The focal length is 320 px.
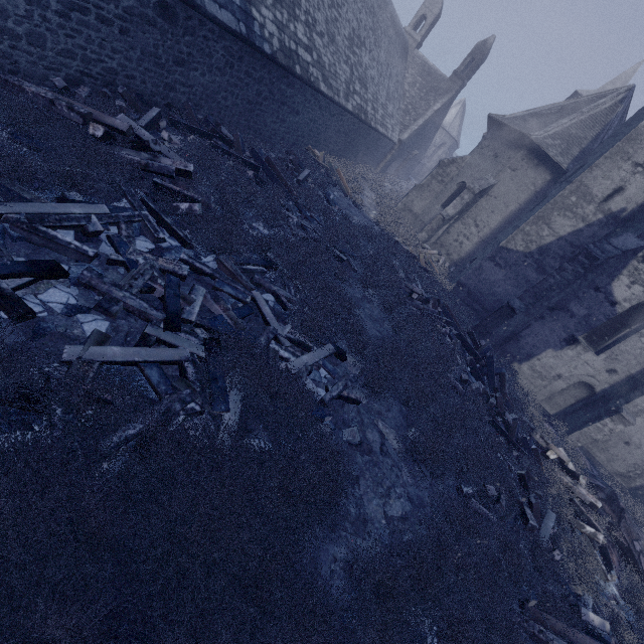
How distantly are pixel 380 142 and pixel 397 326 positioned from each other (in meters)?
20.0

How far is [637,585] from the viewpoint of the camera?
310 inches

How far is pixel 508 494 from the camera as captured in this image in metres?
6.71

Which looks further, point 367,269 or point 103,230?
point 367,269

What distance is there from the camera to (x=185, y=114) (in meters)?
9.24

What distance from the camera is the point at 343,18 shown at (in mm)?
15391

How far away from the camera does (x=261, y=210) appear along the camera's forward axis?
28.5 ft

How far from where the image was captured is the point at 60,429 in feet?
9.77

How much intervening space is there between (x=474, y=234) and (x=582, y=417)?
10.6 metres

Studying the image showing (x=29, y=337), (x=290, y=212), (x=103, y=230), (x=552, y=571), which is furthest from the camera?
(x=290, y=212)

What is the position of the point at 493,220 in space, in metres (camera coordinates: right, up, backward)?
(9.49, 5.59, -17.81)

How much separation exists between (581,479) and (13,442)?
39.7ft

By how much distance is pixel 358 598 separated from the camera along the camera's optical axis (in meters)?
3.74

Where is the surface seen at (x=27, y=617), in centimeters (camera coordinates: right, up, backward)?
(-200, -200, -219)

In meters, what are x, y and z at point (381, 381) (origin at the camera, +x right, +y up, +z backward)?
(1.24, -1.24, -6.69)

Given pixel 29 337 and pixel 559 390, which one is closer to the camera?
pixel 29 337

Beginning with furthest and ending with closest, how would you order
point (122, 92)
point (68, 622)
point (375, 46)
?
point (375, 46), point (122, 92), point (68, 622)

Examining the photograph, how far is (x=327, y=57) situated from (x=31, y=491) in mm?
16991

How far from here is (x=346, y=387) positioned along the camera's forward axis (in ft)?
19.6

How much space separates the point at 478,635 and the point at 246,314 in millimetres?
5830

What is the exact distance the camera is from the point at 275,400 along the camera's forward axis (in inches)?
187

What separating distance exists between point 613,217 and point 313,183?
12.0 metres

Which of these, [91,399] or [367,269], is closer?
[91,399]
